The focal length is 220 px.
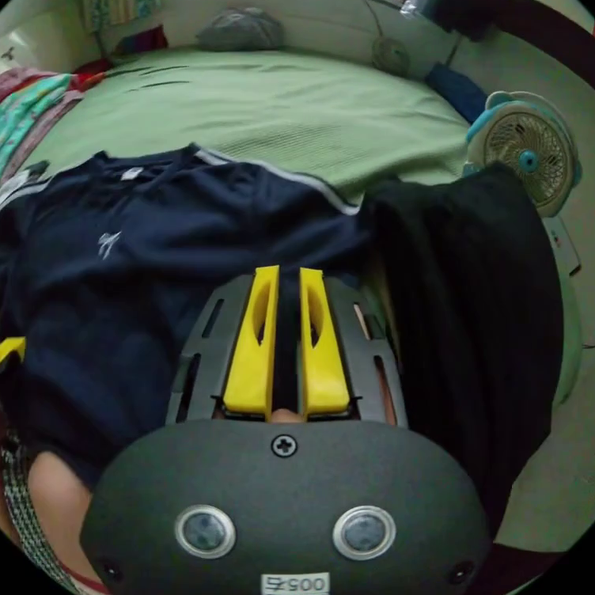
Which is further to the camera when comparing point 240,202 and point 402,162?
point 402,162

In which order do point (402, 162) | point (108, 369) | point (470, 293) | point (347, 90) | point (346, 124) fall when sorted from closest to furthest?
point (470, 293) → point (108, 369) → point (402, 162) → point (346, 124) → point (347, 90)

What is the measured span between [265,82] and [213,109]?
0.249 meters

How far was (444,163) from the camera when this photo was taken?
1.188 feet

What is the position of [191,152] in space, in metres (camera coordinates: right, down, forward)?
(-0.157, -0.212, 0.259)

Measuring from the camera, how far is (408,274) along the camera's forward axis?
16.2cm

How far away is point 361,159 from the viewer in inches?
12.80

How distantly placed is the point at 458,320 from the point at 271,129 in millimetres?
400

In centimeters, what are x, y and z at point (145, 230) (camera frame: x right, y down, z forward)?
(-18.3, -7.7, 21.8)

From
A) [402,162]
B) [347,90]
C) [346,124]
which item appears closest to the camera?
[402,162]

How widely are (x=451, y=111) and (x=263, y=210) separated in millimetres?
1076

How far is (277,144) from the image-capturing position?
312mm

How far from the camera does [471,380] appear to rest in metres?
0.130

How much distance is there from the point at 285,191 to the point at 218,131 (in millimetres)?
211

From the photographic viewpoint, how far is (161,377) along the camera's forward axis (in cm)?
18.1

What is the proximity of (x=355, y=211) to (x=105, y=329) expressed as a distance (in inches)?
13.15

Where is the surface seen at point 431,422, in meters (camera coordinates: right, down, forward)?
(0.098, 0.093, 0.132)

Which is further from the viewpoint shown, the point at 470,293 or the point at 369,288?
the point at 369,288

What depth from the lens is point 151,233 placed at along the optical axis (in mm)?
219

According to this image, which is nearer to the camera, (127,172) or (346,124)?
(127,172)

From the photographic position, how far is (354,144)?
1.119ft

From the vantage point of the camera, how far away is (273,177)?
257 millimetres

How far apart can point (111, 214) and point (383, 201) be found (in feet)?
1.099
